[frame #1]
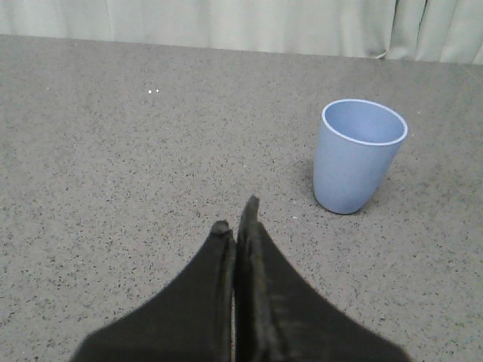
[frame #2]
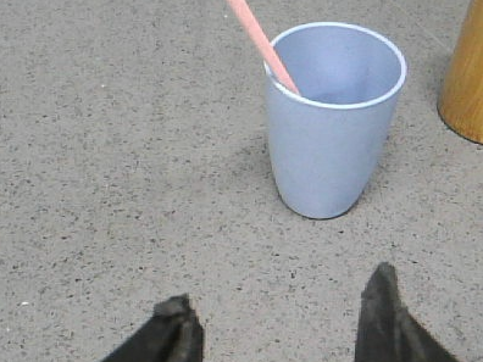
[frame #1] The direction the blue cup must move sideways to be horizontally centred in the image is left.
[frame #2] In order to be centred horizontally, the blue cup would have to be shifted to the left.
